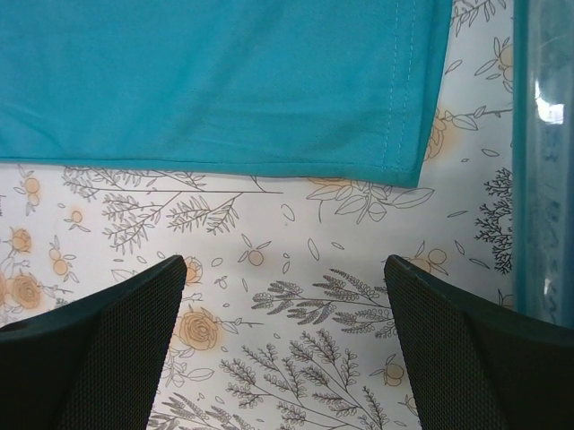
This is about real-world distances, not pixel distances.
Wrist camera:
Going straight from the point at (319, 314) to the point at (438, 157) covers 104mm.
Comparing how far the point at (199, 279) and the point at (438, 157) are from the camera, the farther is the point at (199, 279).
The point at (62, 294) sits 252mm from the camera.
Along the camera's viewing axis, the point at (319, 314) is 199mm out.
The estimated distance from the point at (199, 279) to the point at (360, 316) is 99mm.
